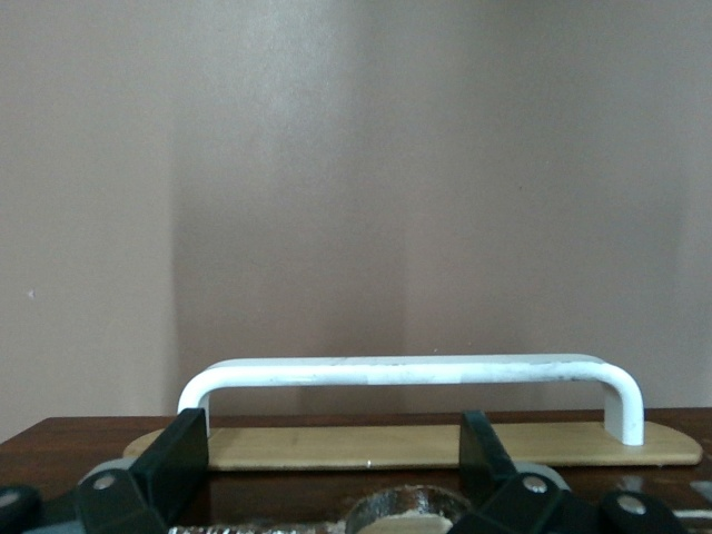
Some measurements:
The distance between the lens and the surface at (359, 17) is 284 mm.
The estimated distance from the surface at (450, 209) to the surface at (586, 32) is 147 mm.
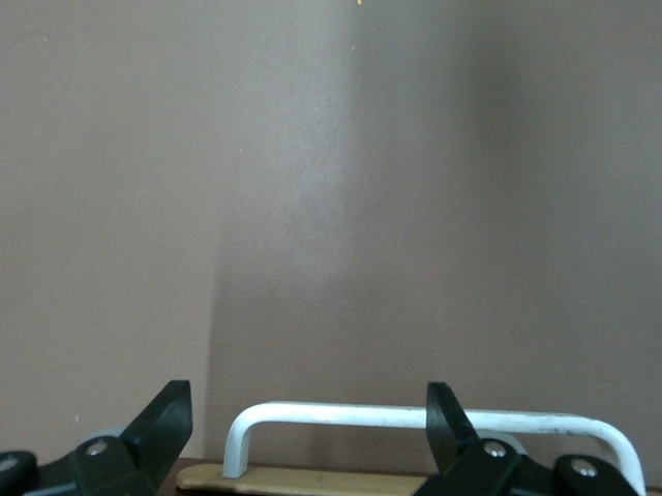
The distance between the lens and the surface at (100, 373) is 329 mm.
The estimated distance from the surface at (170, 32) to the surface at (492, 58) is 296 mm.
